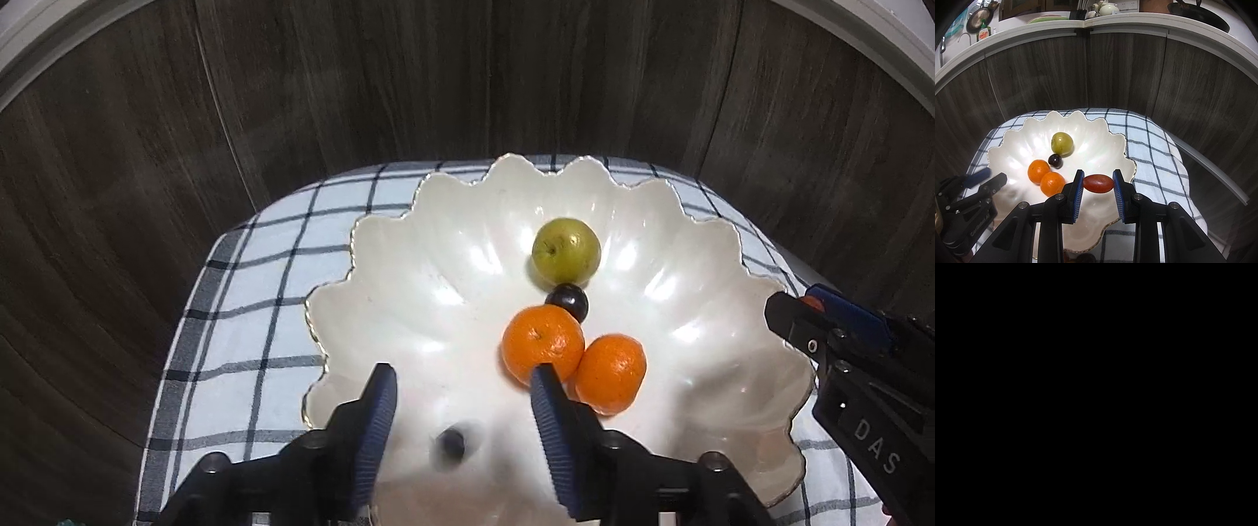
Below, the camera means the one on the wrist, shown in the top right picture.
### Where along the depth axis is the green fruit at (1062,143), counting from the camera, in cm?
23.6 cm, roughly.

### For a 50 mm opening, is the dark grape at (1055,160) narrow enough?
Yes.

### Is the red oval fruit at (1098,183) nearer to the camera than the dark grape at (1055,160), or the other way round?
Looks like the red oval fruit.

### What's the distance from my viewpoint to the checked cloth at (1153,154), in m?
Somewhere near 0.266 m.

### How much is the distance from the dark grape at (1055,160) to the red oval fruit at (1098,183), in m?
My estimate is 0.146 m.

